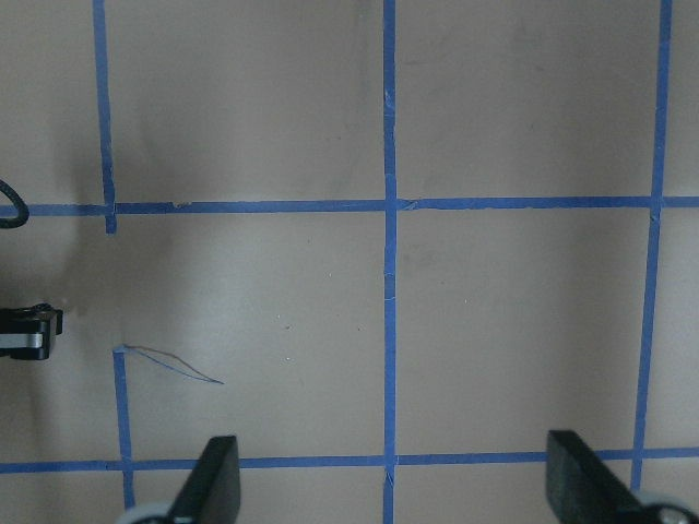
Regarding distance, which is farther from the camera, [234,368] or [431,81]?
[234,368]

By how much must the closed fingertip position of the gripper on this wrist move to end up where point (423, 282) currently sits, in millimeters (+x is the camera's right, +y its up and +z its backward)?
(53, 39, -299)

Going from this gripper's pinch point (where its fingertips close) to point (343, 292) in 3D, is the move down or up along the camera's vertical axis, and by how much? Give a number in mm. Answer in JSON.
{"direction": "up", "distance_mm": 31}

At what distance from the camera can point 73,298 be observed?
45.4 cm

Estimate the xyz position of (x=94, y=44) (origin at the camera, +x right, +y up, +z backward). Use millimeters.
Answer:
(-216, 184, -426)

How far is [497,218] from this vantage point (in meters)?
0.45

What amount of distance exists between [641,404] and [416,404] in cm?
21.4

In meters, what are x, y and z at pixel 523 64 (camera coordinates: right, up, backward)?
(0.148, 0.170, -0.436)

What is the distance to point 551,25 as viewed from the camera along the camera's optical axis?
1.419ft

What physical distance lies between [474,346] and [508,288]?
61 millimetres

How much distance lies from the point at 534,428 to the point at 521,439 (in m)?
0.02

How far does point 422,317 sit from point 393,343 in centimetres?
3.5

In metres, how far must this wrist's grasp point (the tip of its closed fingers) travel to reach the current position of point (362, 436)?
0.33

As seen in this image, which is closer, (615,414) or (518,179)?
(518,179)

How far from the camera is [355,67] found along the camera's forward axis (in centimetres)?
43.3

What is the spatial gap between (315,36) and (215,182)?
0.15 metres

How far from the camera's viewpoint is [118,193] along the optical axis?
0.44 meters

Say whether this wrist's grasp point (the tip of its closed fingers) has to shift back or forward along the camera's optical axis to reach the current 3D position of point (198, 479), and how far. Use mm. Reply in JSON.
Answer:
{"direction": "back", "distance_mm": 40}

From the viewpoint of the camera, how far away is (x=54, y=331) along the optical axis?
382 millimetres

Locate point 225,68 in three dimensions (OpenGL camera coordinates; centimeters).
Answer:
(-10.7, 16.5, -43.1)

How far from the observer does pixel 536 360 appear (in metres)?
0.47

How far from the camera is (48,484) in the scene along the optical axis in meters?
0.48

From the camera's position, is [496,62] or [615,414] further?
[615,414]

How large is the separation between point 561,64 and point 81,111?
0.41 meters

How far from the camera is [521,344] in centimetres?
46.9
